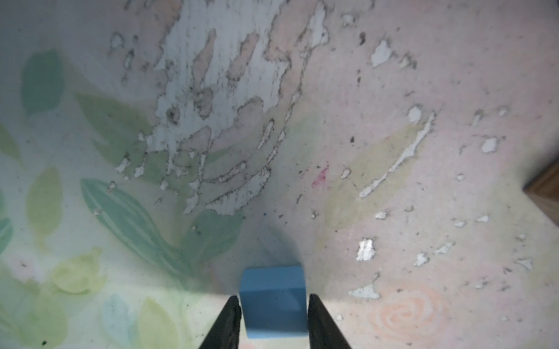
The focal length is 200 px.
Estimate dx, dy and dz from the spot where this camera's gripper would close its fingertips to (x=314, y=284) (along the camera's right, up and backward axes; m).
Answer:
(0.021, 0.004, -0.004)

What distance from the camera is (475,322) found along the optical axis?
10.6cm

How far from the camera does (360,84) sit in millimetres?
73

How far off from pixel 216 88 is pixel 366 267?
0.332 ft

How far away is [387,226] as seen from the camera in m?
0.090

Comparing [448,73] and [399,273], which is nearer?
[448,73]

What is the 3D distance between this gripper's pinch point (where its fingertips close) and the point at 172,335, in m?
0.068

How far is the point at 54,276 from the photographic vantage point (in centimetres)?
10.2

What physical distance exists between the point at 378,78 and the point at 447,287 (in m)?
0.102

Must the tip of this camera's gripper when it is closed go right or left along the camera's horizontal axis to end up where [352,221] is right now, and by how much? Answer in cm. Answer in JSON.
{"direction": "right", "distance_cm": 3.6}

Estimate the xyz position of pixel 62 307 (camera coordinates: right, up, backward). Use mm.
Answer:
(-118, -63, -109)

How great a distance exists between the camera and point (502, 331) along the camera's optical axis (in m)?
0.107

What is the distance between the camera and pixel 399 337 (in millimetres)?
110

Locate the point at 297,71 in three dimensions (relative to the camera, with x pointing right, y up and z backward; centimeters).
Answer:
(0.9, 4.0, -7.2)

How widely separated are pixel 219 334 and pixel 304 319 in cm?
3.9

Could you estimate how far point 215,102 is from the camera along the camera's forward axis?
0.249 ft

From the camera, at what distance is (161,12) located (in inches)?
2.66

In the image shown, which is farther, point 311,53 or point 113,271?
point 113,271

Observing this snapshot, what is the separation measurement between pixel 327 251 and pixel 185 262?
7.0 cm

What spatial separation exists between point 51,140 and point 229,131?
0.074 m

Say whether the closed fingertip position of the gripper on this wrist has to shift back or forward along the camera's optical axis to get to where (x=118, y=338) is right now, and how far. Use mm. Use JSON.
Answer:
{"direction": "forward", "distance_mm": 20}

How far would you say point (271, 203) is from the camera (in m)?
0.088

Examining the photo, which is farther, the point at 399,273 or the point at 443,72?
the point at 399,273

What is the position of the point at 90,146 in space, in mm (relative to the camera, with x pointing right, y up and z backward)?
(-76, 16, -82)

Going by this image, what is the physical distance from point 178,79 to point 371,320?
5.59 inches
